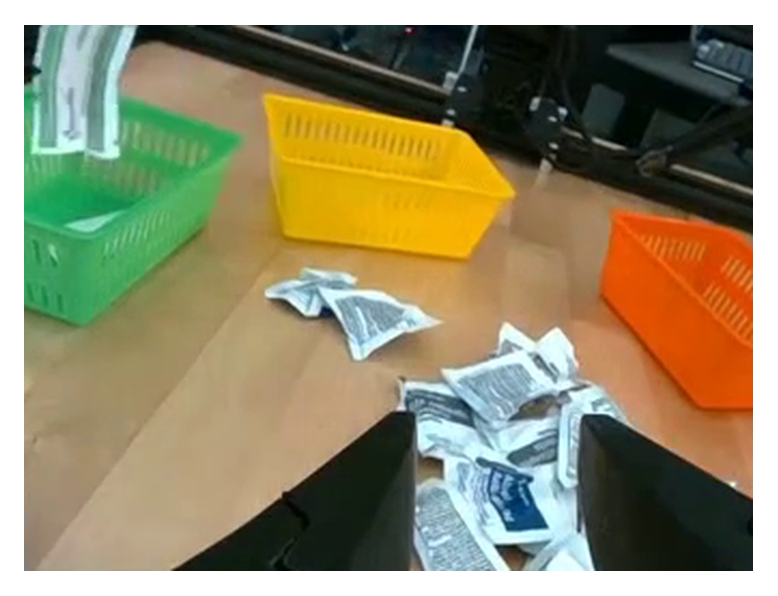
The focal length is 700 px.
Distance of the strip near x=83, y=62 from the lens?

roughly 284 mm

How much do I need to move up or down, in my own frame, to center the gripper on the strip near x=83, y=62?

up 61 mm

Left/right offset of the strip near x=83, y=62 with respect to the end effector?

left 152 mm

